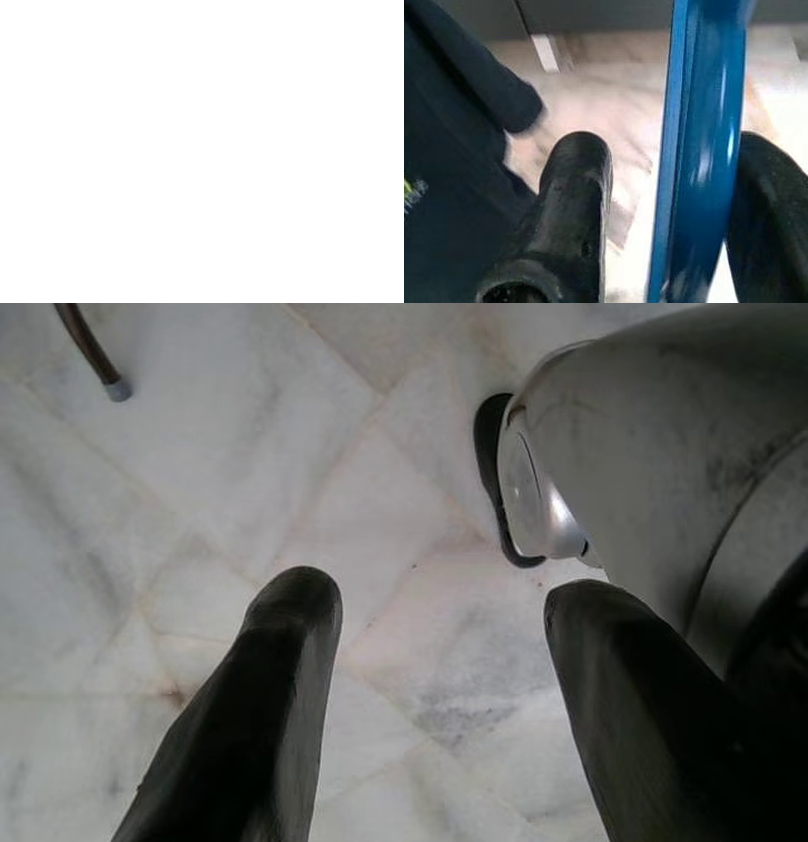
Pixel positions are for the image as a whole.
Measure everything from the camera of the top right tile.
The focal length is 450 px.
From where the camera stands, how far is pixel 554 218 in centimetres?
6.9

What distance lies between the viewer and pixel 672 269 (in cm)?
7.5

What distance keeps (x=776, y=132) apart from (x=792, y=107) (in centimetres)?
7.2

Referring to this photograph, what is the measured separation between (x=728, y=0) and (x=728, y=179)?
0.028m

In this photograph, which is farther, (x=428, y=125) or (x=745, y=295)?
(x=428, y=125)

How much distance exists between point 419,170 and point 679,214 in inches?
11.86

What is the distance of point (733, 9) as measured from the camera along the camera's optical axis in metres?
0.070

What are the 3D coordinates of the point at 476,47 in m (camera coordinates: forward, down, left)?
(0.327, -0.078, 0.098)

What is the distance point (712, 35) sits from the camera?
71 millimetres

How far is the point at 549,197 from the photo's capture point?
75 mm

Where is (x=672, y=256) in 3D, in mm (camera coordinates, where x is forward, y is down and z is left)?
(75, 17, -11)

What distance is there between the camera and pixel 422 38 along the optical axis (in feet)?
0.983

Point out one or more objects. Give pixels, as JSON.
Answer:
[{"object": "blue hanger", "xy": [693, 137]}]

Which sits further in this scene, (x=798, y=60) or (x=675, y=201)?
(x=798, y=60)

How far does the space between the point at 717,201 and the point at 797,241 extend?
0.012m

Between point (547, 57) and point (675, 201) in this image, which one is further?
point (547, 57)

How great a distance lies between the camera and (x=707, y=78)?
0.232 ft

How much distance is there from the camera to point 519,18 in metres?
0.806
